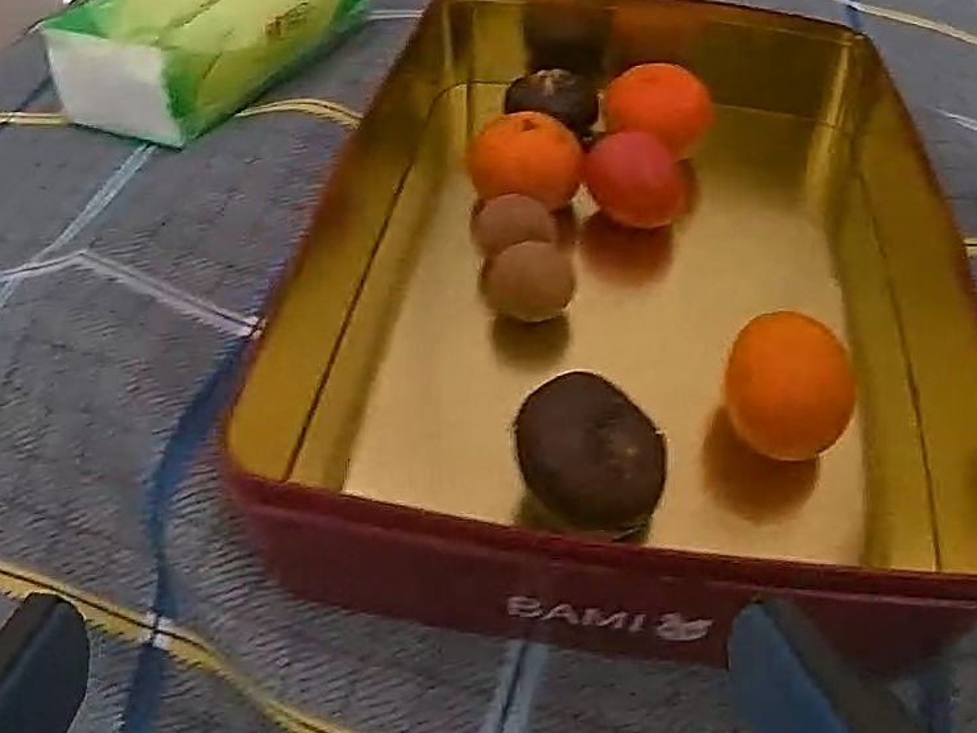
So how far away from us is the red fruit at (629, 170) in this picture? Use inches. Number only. 9.8
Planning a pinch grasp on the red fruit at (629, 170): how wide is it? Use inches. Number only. 1.4
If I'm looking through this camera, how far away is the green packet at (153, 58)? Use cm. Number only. 29.5
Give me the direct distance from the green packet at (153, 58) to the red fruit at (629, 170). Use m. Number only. 0.189
